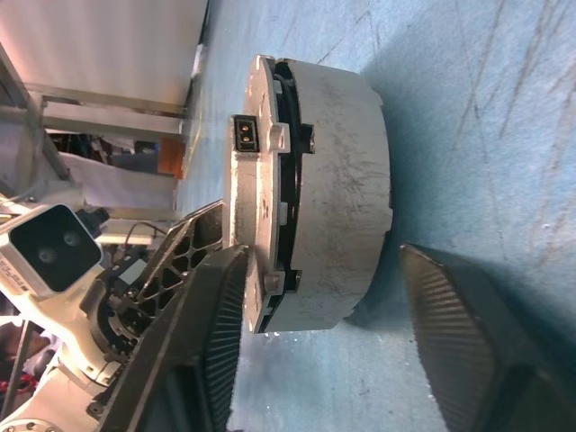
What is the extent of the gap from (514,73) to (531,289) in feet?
0.154

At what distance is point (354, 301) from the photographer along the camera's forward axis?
0.112m

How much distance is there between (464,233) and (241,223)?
0.062 m

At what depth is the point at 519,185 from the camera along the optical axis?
0.249 feet

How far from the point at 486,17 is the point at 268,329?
4.22 inches

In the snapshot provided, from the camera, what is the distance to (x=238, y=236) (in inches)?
4.36

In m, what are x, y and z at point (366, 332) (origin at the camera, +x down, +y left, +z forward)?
(0.040, -0.028, 0.123)

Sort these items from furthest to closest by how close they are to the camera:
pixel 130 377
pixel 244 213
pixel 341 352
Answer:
pixel 341 352 → pixel 244 213 → pixel 130 377

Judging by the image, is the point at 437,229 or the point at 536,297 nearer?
the point at 536,297

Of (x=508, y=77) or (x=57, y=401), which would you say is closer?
(x=508, y=77)

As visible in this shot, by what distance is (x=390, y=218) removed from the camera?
10.2 centimetres

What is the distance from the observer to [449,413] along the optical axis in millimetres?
74

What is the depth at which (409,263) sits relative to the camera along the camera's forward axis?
9.3 cm

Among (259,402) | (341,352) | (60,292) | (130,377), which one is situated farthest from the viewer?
(259,402)

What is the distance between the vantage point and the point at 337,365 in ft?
0.464

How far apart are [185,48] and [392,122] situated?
804mm

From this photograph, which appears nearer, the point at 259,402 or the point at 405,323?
the point at 405,323

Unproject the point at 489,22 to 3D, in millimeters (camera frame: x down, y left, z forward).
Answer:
(-46, -49, 85)

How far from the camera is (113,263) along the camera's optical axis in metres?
0.190

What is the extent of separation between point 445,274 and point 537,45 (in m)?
0.052

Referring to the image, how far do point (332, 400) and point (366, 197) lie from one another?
9.0 cm

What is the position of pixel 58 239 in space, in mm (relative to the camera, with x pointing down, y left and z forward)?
(13, 122, 190)

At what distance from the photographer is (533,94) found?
0.074 meters
